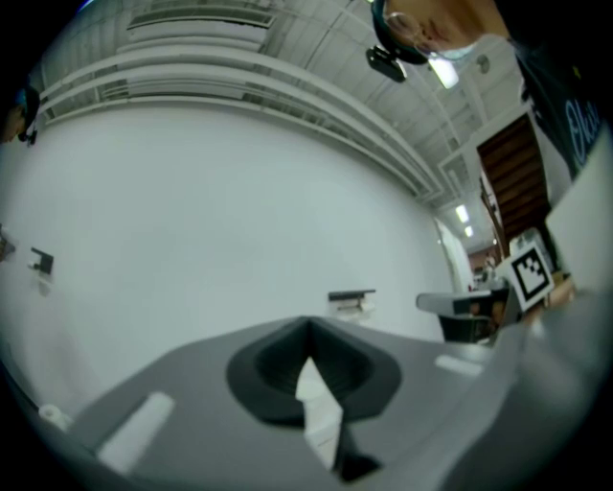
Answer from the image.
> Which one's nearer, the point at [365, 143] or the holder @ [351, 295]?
the holder @ [351, 295]
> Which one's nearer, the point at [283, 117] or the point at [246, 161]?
the point at [246, 161]
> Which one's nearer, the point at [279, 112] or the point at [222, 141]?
the point at [222, 141]
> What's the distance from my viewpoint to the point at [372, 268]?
about 96.6 cm
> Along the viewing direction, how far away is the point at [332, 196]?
about 105.1 cm
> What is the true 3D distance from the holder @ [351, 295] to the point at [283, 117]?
about 154.7 cm
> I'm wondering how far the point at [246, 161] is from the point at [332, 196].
about 65.1 cm
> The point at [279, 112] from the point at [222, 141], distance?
about 61.8 cm
